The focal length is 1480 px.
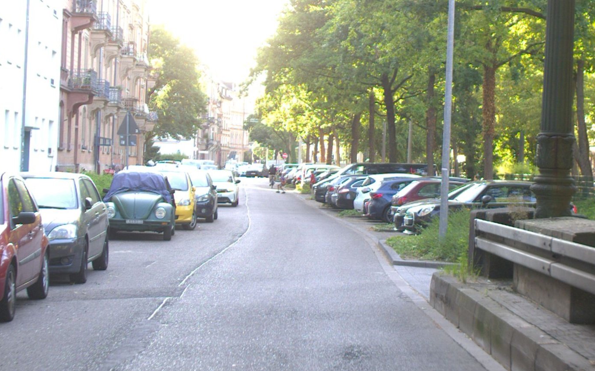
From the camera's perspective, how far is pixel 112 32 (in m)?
79.4

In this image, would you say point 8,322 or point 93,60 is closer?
point 8,322

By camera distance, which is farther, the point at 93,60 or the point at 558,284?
the point at 93,60

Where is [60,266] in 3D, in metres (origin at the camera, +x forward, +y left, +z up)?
(17.08, 2.75, -0.93)

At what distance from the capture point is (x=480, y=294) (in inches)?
565

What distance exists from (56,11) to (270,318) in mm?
45370

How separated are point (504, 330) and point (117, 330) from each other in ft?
13.1

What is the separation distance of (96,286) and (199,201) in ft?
55.0

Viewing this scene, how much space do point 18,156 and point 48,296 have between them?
115 feet

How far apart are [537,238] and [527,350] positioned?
2.45 meters

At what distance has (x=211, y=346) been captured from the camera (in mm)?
12820

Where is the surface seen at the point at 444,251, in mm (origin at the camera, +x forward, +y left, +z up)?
(25099, -2488, -1124)

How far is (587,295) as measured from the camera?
34.6 feet

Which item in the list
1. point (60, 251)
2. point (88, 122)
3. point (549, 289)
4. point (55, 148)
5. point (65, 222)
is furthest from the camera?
point (88, 122)

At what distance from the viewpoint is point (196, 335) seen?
44.5ft

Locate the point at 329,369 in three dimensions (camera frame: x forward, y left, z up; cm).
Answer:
(1134, -24, -140)

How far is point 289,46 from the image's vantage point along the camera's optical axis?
64.7 meters

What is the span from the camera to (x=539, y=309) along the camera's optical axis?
1259 cm

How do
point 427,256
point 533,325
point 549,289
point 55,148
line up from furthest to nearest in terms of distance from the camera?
point 55,148
point 427,256
point 549,289
point 533,325

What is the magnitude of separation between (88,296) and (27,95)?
116 feet

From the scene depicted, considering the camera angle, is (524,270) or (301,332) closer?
(301,332)

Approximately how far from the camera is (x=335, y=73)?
222ft

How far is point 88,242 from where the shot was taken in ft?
62.2
